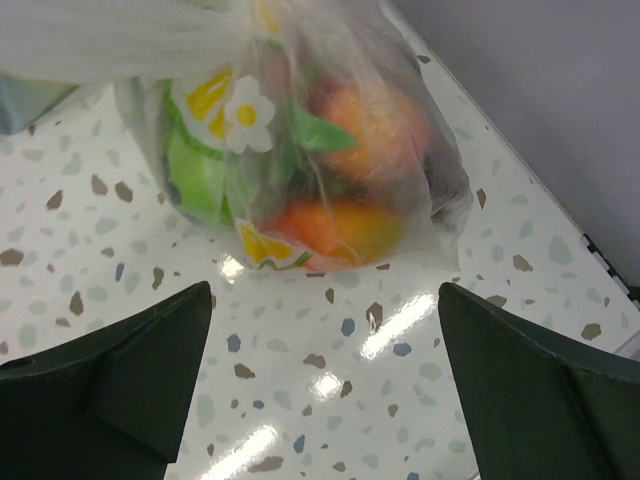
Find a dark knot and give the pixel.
Not in the image.
